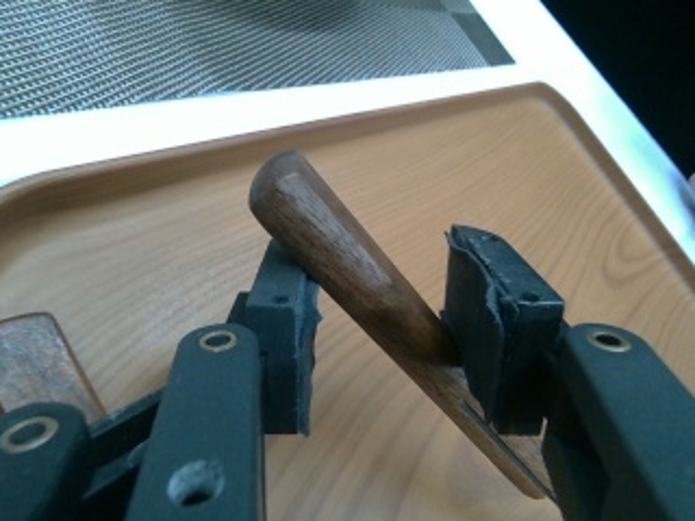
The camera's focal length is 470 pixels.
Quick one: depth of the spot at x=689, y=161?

494 millimeters

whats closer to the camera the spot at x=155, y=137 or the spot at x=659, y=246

The spot at x=155, y=137

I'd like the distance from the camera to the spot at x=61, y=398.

82 millimeters

